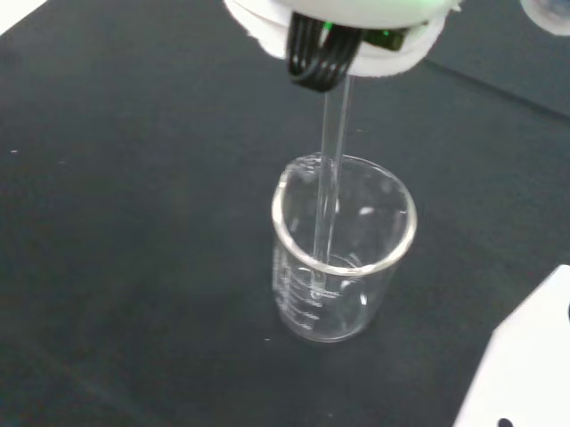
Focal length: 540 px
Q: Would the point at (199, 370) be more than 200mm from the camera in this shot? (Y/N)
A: Y
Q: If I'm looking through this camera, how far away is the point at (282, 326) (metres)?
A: 0.329m
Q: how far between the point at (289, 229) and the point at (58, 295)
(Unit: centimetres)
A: 15.1cm
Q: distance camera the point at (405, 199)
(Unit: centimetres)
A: 26.3cm
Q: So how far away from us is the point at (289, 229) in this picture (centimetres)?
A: 29.1cm
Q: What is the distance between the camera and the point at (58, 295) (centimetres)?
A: 33.1cm
